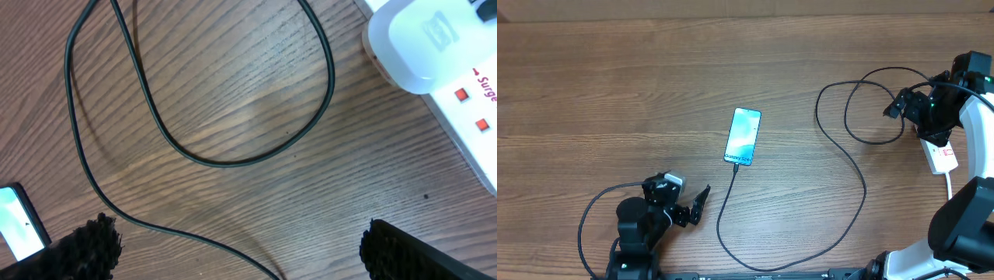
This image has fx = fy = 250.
Question: After a 360 mm push forward along its pointing axis, is the end effector still shy of the phone @ <19, 221>?
a) No
b) Yes
Answer: a

Question: Left or right of the gripper: the phone @ <19, 221>?
a) right
b) left
Answer: b

Question: Tell me how far into the scene the power strip @ <474, 124> sits, measured from the camera.
a) 148 mm
b) 34 mm
c) 308 mm
d) 71 mm
Answer: a

